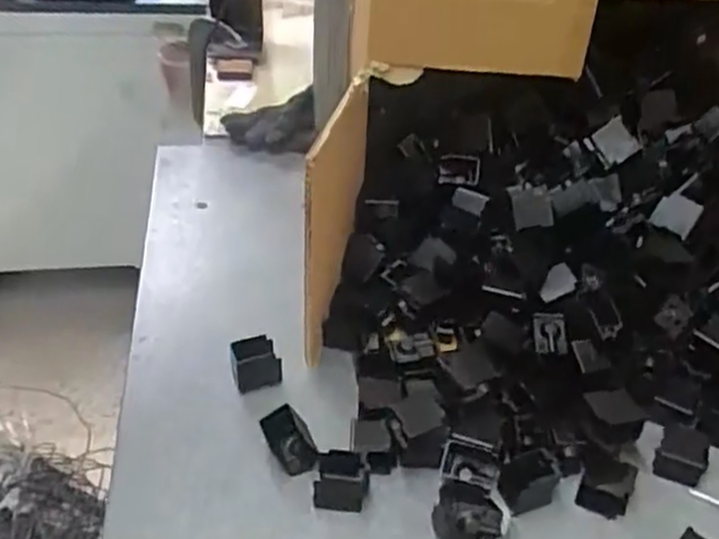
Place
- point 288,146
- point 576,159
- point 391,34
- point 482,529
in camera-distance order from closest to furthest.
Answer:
point 482,529
point 576,159
point 391,34
point 288,146

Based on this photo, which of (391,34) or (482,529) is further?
(391,34)

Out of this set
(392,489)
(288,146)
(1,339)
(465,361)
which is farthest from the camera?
(1,339)

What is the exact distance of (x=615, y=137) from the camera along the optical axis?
71.0 centimetres

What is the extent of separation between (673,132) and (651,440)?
328 millimetres

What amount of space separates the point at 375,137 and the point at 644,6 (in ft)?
0.970

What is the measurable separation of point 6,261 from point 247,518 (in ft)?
5.320

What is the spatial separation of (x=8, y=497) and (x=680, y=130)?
1.145 meters

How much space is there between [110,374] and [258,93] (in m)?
0.798

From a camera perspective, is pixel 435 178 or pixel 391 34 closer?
pixel 435 178

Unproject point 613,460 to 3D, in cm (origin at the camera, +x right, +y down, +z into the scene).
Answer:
(19.8, 14.9, 57.6)

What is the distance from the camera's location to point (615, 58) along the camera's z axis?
2.386ft

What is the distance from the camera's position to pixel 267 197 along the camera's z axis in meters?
0.945

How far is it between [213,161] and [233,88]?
307 mm

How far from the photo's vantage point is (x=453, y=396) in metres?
0.603

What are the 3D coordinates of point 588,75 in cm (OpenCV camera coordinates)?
(22.7, -19.2, 73.3)

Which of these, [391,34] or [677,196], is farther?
[391,34]

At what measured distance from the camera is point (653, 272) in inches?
26.31

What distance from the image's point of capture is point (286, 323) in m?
0.703

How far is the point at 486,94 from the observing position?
0.747 meters

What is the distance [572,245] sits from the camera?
0.700m

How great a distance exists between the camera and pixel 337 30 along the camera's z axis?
0.924 metres

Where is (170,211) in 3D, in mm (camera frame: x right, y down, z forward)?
(-217, -67, 884)
